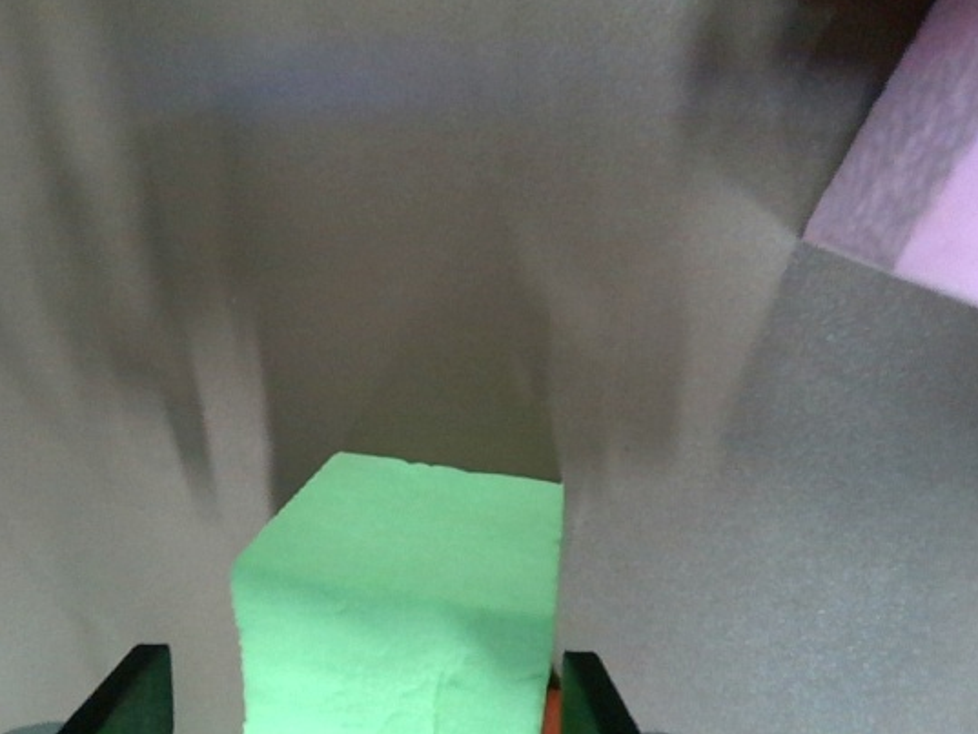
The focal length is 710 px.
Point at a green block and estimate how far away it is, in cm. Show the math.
Position in the image: (396, 592)
Edges: (241, 638), (549, 670)
Span in the image = √((549 - 241)² + (670 - 638)²) = 310 px
Real span ≈ 5.8 cm
Distance from the camera = focal length · real span / span in the image = 710 · 5.8 / 310 = 13.3 cm
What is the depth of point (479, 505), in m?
0.16
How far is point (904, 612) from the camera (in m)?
0.16
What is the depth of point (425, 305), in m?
0.17
